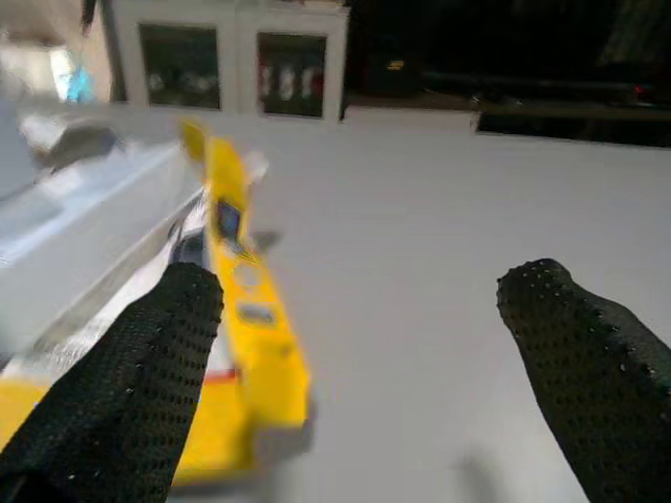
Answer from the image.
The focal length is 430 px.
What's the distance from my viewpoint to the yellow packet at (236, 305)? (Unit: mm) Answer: 182
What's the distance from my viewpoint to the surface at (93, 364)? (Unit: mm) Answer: 63
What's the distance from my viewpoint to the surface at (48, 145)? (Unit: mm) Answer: 345
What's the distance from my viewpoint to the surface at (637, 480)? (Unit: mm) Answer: 63
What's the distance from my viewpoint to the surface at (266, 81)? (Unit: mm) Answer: 1313
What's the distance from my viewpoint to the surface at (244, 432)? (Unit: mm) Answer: 157
